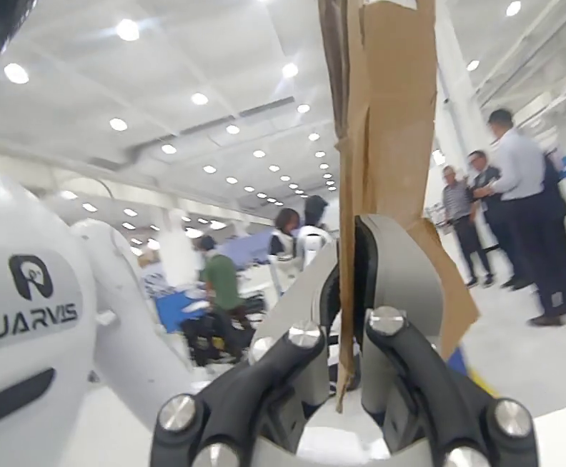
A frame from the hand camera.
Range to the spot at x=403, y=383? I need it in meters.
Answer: around 0.075 m
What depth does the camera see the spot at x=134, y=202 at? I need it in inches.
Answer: around 253.9 in
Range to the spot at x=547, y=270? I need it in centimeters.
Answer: around 263.2 cm
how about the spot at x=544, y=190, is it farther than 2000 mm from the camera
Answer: yes
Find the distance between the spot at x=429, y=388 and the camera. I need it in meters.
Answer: around 0.068 m
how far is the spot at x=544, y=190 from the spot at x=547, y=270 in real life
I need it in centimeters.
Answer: around 69.1 cm
